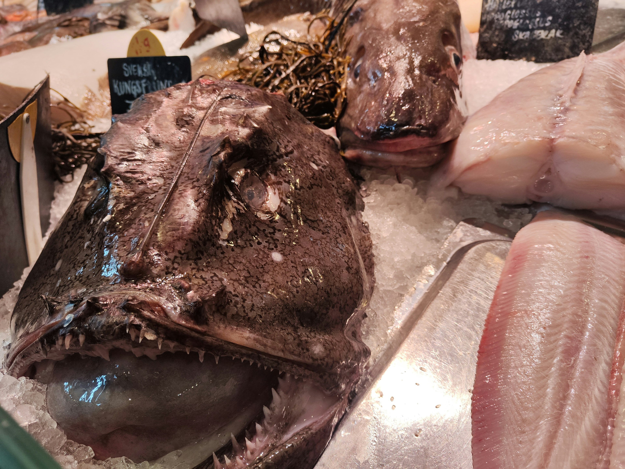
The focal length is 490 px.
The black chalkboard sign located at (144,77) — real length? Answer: 10.0 cm
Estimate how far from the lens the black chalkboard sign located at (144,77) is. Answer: 58.6 cm
